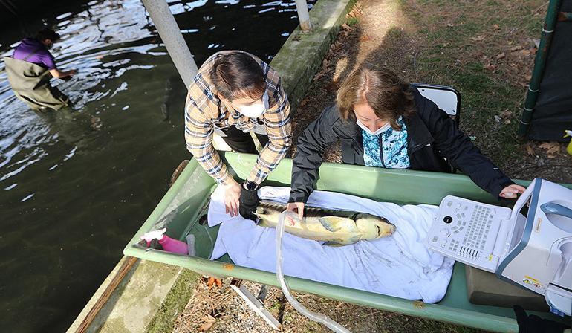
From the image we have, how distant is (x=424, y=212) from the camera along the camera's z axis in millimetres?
2551

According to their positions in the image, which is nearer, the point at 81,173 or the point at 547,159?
the point at 547,159

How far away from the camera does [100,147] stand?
481 centimetres

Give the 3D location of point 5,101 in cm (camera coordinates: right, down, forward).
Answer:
(-451, -105, 576)

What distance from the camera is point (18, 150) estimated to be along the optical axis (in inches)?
193

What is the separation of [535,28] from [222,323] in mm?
4578

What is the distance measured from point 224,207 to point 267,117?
1006 millimetres

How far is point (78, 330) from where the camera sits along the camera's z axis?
2385 millimetres

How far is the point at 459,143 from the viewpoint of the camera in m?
2.22

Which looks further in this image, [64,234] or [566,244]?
[64,234]

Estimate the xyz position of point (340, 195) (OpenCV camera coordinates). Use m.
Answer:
(0.43, 0.23, 2.80)

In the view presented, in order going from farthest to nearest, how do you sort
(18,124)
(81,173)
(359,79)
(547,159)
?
(18,124), (81,173), (547,159), (359,79)

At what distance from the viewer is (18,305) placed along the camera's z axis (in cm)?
331

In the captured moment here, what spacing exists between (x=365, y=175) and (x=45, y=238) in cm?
347

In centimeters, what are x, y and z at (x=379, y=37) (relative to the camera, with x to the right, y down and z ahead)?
(125, -172, 478)

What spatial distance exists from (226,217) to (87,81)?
14.7ft

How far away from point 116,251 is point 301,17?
359cm

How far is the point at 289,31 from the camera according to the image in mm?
6227

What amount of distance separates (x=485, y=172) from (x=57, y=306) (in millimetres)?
3687

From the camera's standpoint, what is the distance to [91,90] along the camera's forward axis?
5.69 m

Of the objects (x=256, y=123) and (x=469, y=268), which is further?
(x=256, y=123)

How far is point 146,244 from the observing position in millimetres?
2510

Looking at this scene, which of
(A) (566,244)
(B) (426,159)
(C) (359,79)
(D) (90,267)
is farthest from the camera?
(D) (90,267)
